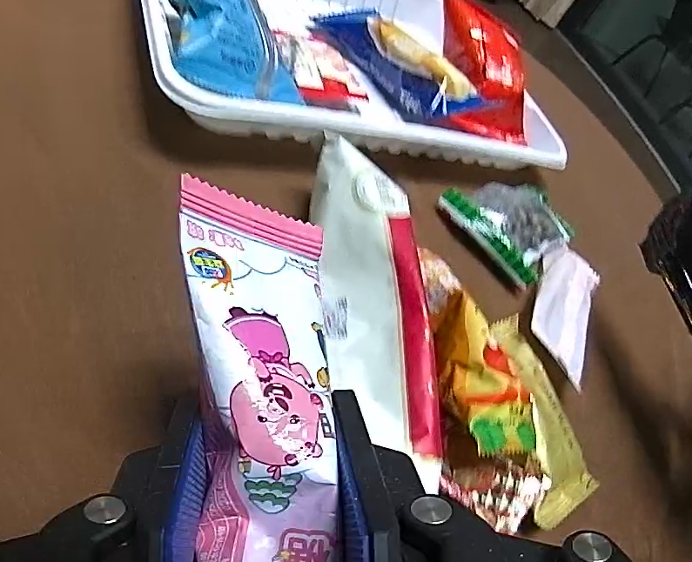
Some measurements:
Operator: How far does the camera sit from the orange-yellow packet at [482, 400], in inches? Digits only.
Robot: 8.1
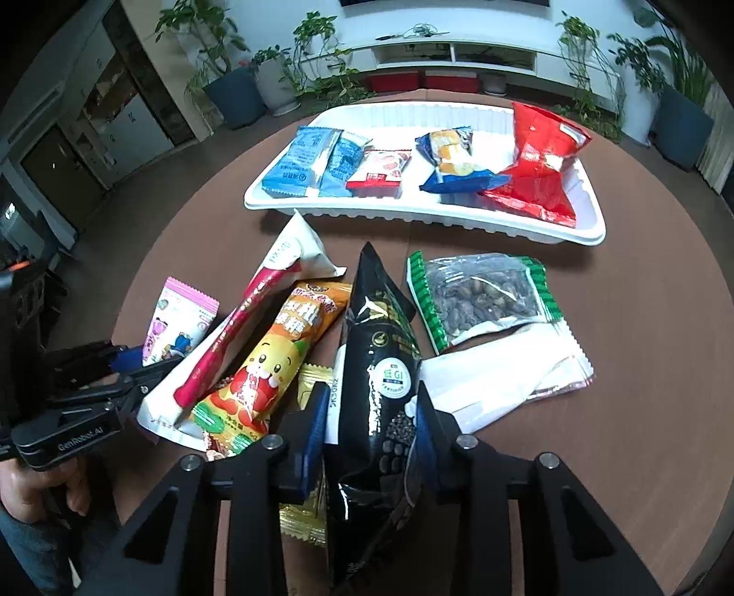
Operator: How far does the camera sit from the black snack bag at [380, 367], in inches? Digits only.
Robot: 3.9
